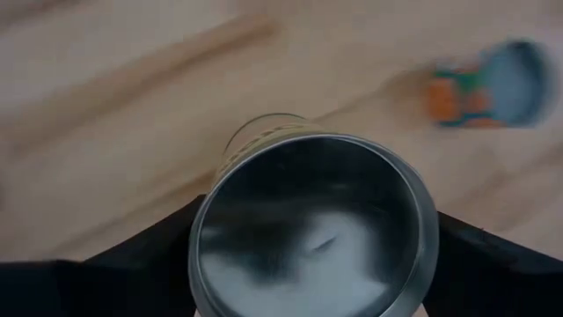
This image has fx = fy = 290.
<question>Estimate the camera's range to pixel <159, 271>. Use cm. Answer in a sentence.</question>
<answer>Pixel <159, 271> lies at roughly 6.2 cm from the camera.</answer>
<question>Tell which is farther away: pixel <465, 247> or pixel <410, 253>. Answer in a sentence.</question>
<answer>Of pixel <465, 247> and pixel <410, 253>, the more distant from the viewpoint is pixel <410, 253>.</answer>
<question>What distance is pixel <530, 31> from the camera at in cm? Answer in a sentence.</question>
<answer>Pixel <530, 31> appears at a camera distance of 28.2 cm.</answer>
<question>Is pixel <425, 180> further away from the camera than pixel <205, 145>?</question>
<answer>yes</answer>
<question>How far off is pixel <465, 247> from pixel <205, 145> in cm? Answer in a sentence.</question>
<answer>distance from pixel <205, 145> to pixel <465, 247> is roughly 18.3 cm</answer>
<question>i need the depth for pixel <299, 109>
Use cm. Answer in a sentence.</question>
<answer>The range from the camera to pixel <299, 109> is 23.1 cm.</answer>
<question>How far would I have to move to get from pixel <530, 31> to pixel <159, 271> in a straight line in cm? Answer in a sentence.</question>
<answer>Between pixel <530, 31> and pixel <159, 271>, the distance is 38.4 cm.</answer>
